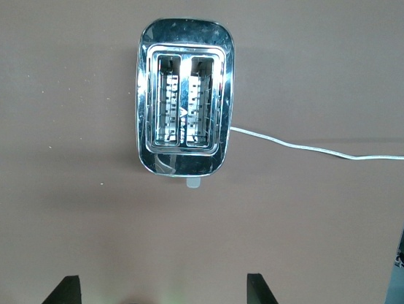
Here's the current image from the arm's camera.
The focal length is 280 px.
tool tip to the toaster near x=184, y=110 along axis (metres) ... 0.302
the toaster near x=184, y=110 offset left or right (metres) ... 0.017 right
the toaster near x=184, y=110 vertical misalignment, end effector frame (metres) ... 0.130 up
